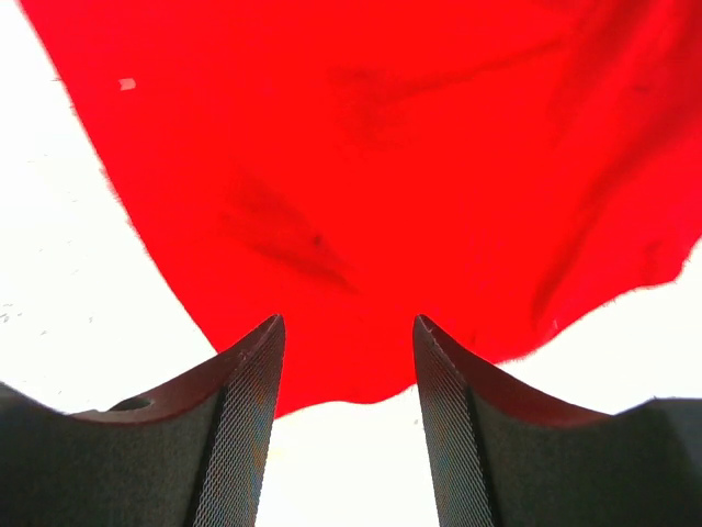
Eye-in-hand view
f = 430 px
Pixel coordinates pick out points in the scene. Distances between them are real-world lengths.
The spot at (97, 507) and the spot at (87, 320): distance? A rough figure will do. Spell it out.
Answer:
Twenty-two centimetres
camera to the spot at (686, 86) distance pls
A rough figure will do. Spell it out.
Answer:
Seventeen centimetres
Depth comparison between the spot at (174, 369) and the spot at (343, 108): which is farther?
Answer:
The spot at (174, 369)
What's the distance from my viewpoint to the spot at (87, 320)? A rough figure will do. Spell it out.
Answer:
Twenty-three centimetres
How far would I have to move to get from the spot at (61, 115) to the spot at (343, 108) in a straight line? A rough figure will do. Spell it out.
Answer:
Twelve centimetres
